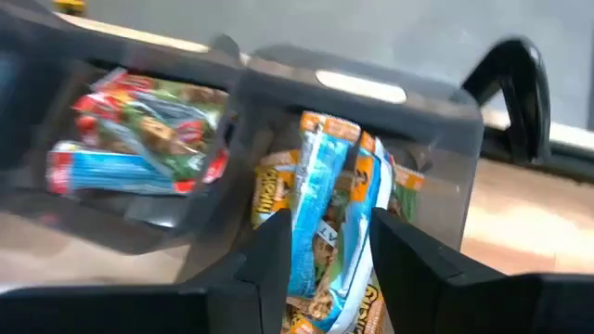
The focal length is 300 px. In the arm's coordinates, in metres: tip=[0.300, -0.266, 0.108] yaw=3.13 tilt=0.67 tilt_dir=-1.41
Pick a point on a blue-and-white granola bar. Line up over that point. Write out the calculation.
Blue-and-white granola bar: pixel (327, 199)
Going straight down, the gripper lands at: (334, 237)
Offset right in the picture ≈ -0.003 m
Offset up in the picture ≈ 0.022 m
Picture right, in the arm's axes = (cos(yaw), sin(yaw)) = (cos(3.13), sin(3.13)) = (-1.000, 0.012)
Picture up, in the arm's axes = (-sin(yaw), cos(yaw)) = (-0.012, -1.000)
Move = offset right × picture right + offset up × picture up = -0.003 × (-1.000, 0.012) + 0.022 × (-0.012, -1.000) = (0.003, -0.022) m
Goal = tip + move = (0.300, -0.266) + (0.003, -0.022) = (0.303, -0.288) m
Length of the move = √(0.003² + (-0.022)²) = 0.022 m
Lined up before the move (within 0.02 m)? 0.022 ≥ 0.02, so no
